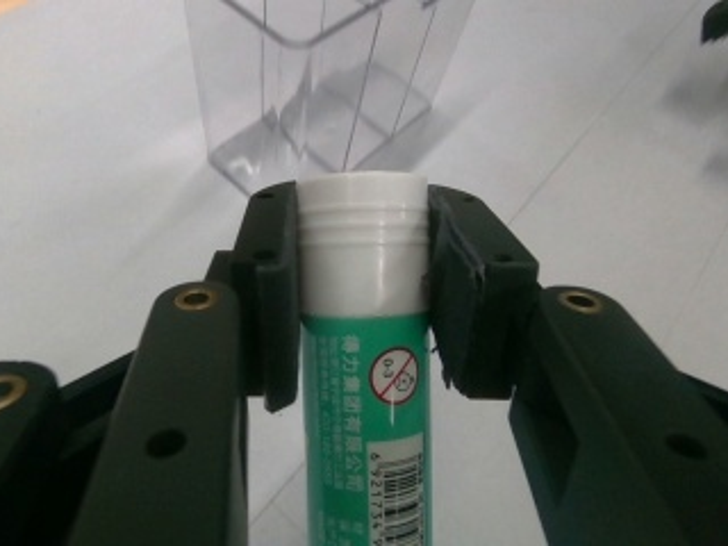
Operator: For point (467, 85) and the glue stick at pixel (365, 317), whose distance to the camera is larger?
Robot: Point (467, 85).
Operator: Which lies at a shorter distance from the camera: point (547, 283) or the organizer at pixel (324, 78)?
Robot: The organizer at pixel (324, 78).
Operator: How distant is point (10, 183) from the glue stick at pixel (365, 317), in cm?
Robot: 22.7 centimeters.
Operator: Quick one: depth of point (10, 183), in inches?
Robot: 8.8 inches.
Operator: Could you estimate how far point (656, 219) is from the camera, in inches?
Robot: 11.2 inches.
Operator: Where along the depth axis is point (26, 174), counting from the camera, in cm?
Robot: 22.7 centimeters.
